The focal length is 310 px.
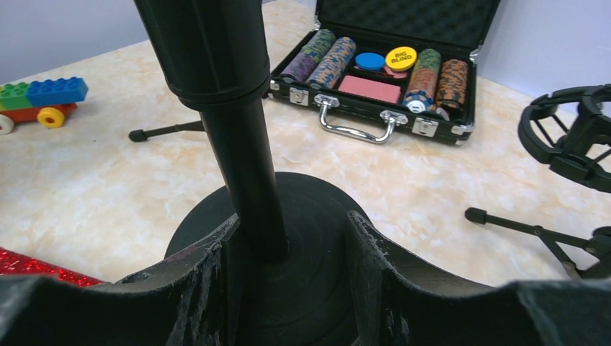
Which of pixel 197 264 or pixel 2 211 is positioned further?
pixel 2 211

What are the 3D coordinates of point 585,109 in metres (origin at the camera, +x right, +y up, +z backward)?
(0.157, 0.037, -0.173)

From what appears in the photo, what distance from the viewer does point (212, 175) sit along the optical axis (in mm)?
382

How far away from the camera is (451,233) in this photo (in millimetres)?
332

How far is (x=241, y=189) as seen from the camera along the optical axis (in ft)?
0.353

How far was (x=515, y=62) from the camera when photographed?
0.537 meters

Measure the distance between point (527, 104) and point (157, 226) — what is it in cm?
57.3

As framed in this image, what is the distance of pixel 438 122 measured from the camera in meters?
0.402

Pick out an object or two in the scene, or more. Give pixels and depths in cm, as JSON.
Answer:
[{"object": "shock mount", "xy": [569, 138], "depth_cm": 18.5}, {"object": "open poker chip case", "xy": [382, 68], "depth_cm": 52.9}, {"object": "toy brick car", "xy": [39, 97], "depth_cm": 41.4}]

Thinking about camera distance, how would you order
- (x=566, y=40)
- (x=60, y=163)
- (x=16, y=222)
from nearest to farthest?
(x=16, y=222) < (x=60, y=163) < (x=566, y=40)

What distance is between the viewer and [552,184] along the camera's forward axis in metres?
0.383

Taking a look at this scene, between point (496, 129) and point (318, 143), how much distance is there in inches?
10.42

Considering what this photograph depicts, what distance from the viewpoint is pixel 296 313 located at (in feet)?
0.418

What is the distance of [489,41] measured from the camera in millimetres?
547

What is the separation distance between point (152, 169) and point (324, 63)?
0.291m

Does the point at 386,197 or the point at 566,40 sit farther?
the point at 566,40

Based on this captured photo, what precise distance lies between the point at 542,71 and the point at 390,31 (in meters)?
0.263

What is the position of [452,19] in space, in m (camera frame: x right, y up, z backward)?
(0.248, 0.263, -0.523)
